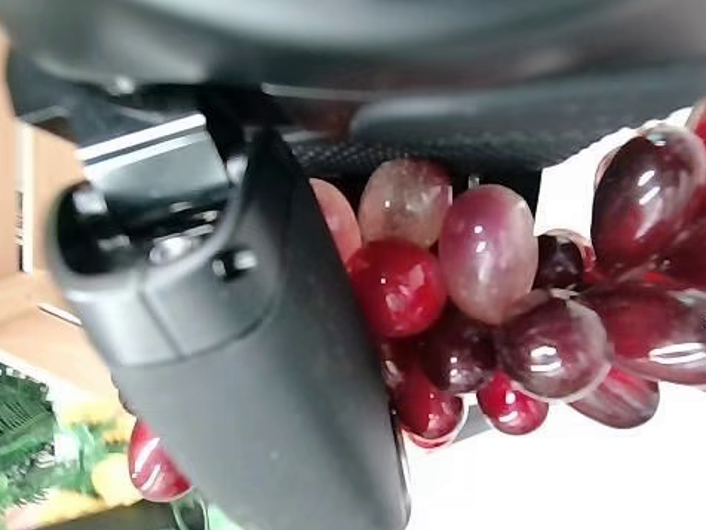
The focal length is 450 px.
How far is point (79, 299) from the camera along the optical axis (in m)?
0.053

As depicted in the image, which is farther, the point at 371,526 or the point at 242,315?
the point at 371,526

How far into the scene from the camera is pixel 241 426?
0.208ft

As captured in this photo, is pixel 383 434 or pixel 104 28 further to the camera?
pixel 383 434

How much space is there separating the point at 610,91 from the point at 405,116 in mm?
23

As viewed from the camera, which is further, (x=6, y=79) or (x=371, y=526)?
(x=371, y=526)

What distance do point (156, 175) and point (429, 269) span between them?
0.165ft

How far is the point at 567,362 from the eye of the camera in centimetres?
7.5

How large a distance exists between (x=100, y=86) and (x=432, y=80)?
3.7 cm

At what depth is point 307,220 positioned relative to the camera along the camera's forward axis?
65mm

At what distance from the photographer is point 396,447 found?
3.73 inches

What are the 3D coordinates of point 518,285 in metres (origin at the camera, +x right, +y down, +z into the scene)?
(0.032, 0.004, 0.085)

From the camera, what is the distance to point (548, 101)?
2.01 inches

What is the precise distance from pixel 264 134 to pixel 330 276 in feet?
0.070

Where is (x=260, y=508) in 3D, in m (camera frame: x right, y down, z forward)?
(-0.016, 0.042, 0.074)

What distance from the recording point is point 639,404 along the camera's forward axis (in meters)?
0.097

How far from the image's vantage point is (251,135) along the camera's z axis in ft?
0.199

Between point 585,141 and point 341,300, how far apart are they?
4.6 cm

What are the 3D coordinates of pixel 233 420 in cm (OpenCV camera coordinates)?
(-1.7, 2.2, 6.3)

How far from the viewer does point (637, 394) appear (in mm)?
97
